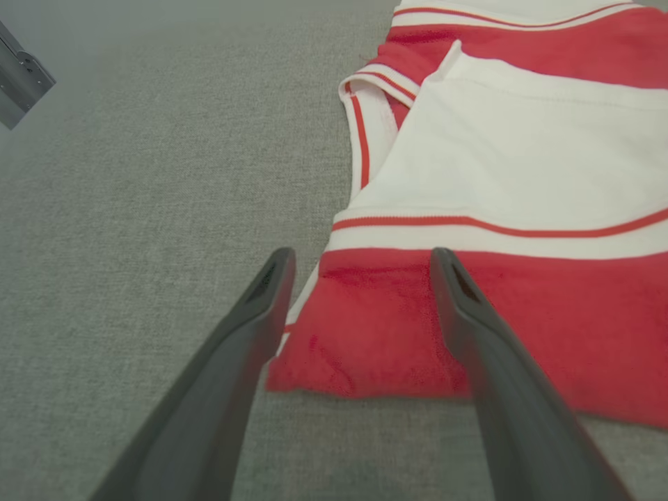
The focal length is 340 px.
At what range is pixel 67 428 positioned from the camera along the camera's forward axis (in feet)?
0.40

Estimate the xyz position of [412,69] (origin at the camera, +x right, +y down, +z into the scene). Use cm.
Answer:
(4.3, -10.0, 18.1)

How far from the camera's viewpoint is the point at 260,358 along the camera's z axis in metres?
0.08

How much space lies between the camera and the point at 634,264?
4.20 inches

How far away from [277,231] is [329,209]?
0.079ft

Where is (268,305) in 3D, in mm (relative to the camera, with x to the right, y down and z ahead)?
(-16, 13, 82)

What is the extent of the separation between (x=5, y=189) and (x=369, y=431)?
9.84 inches

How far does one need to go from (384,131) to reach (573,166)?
0.273ft

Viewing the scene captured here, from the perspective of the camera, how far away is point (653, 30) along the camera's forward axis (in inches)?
6.25

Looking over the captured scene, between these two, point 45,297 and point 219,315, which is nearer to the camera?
point 219,315

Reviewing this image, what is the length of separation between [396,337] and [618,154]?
117 millimetres

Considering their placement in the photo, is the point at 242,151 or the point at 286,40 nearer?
the point at 242,151

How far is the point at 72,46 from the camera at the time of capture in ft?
1.99

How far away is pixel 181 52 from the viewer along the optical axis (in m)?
0.26

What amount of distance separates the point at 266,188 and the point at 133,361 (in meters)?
0.09

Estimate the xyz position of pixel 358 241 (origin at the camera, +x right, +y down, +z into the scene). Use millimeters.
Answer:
(9, -3, 122)

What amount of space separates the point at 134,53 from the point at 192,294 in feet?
0.83

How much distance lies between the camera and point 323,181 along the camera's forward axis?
15.6cm

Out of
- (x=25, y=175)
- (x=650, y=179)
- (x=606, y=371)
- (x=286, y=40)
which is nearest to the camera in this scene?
(x=606, y=371)

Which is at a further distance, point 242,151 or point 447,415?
point 242,151

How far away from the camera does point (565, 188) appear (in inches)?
5.01

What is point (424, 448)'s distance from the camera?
0.331 feet

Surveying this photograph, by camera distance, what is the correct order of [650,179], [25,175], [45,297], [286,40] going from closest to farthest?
[650,179], [45,297], [25,175], [286,40]
